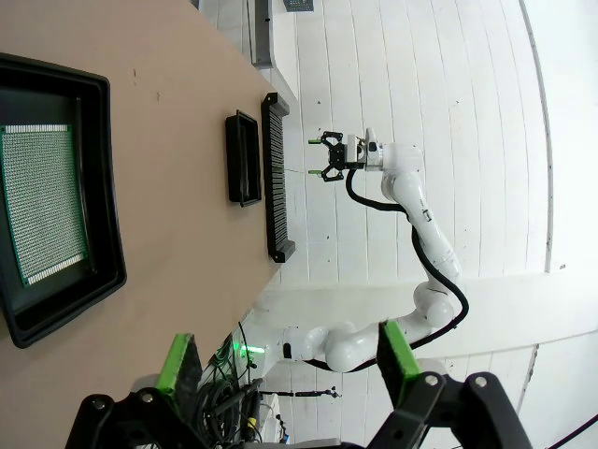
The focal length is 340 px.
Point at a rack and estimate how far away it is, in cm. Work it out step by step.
Location: (277, 179)
Opposite edges: (273, 92), (281, 262)
Apparent size = √((281 − 273)² + (262 − 92)²) = 170 px
Actual size ≈ 47.3 cm
Depth = focal length × actual size ÷ apparent size = 340 × 47.3 ÷ 170 = 94.6 cm
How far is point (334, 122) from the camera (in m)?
2.02
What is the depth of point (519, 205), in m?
1.86
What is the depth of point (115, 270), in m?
0.27
